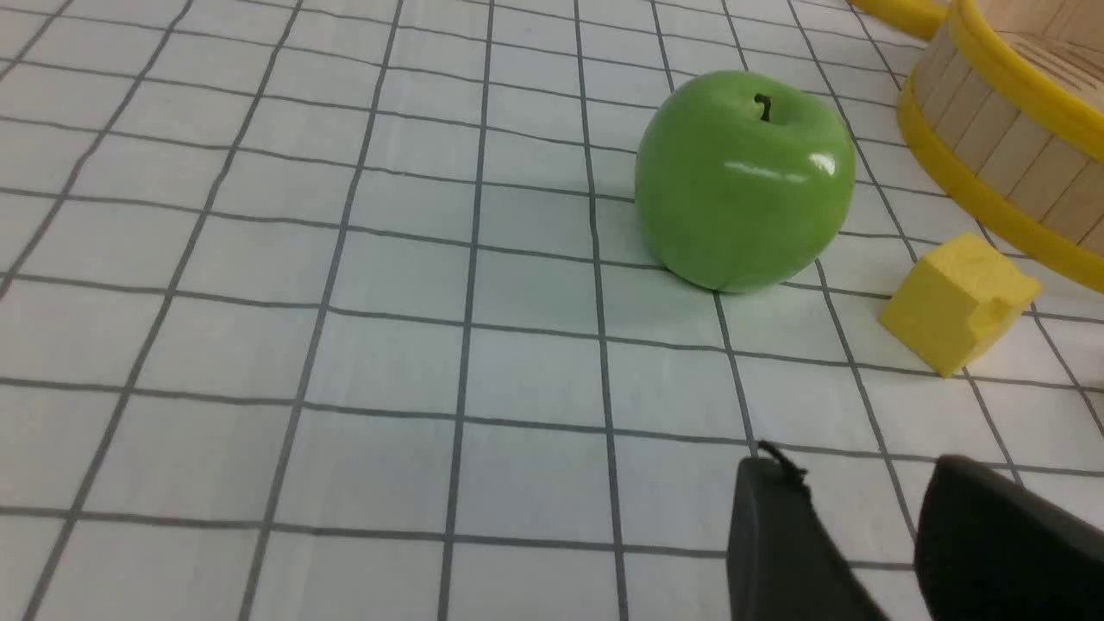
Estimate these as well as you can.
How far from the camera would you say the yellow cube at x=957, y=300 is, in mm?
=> 286 mm.
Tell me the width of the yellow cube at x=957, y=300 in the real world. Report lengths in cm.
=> I'd put it at 4.1 cm.
